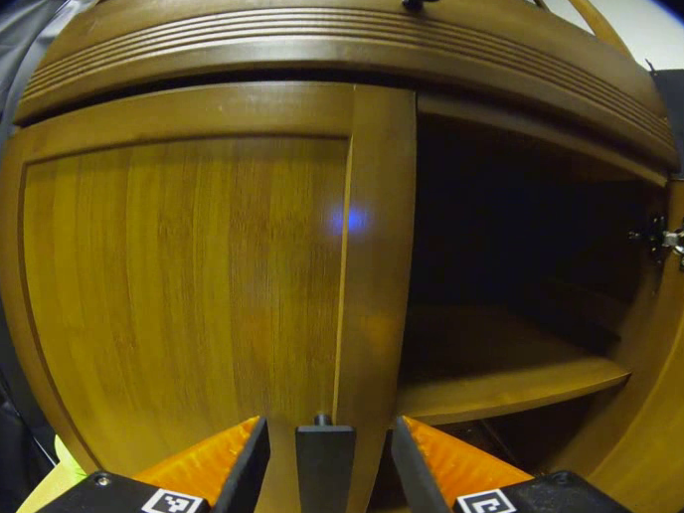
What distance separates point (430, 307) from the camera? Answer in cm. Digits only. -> 41.4
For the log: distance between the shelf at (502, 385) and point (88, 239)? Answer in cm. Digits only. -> 29.5
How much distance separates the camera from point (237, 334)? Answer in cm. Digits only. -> 14.9
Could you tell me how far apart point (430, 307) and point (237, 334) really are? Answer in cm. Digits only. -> 31.9
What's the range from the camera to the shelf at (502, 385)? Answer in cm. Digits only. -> 19.8
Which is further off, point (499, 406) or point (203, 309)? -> point (499, 406)
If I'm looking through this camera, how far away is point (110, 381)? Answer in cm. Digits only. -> 15.2
